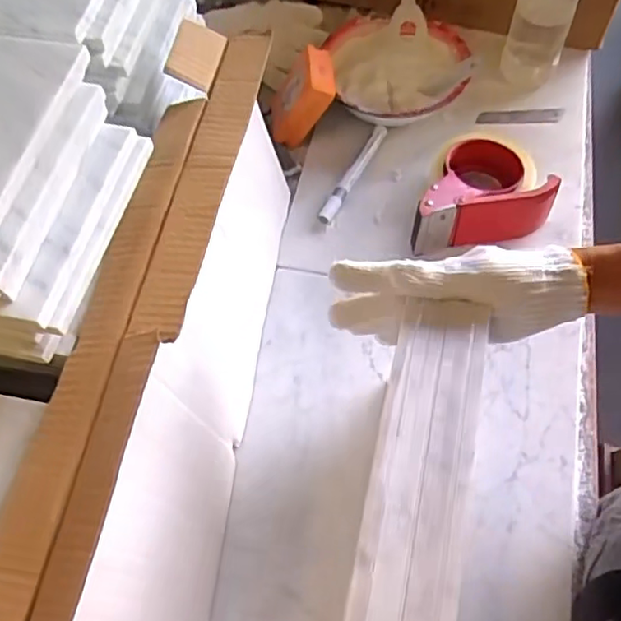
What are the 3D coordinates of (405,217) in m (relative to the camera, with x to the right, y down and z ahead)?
(0.107, -0.101, 0.696)

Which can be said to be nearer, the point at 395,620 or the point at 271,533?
the point at 395,620

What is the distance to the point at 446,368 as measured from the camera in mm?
416

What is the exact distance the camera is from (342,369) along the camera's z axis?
597mm

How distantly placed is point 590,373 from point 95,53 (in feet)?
1.673

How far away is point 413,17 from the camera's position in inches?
30.81

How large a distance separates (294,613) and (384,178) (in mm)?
467

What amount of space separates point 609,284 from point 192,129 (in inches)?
13.30

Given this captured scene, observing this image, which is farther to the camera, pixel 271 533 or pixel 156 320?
pixel 271 533

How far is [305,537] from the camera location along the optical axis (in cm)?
51.0

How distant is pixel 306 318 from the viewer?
0.628 m

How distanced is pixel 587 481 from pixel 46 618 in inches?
17.48

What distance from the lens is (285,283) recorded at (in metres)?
0.658

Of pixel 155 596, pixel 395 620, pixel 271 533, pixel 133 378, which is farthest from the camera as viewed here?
pixel 271 533

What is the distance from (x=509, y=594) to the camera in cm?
46.7

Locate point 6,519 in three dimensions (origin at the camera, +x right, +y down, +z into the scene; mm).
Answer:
(-168, 117, 343)

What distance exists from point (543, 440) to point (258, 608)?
0.285 m

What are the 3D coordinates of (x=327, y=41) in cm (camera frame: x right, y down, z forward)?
(2.4, -33.4, 80.4)

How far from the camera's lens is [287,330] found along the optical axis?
62.7cm

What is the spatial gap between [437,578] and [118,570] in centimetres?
19.4

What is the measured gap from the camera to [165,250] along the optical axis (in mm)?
435

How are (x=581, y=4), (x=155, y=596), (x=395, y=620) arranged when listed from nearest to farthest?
(x=395, y=620)
(x=155, y=596)
(x=581, y=4)

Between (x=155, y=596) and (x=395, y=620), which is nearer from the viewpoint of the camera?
(x=395, y=620)
